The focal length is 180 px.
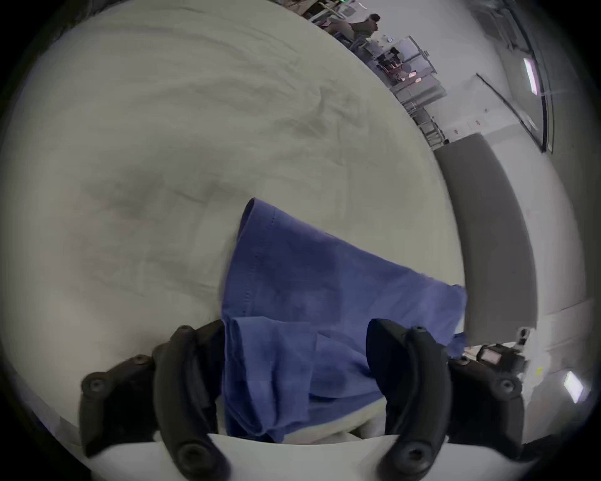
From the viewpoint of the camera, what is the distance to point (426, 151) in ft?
2.506

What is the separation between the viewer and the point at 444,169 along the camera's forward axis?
0.989 metres

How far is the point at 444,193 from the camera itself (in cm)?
74.6

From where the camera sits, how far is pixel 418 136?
2.617ft
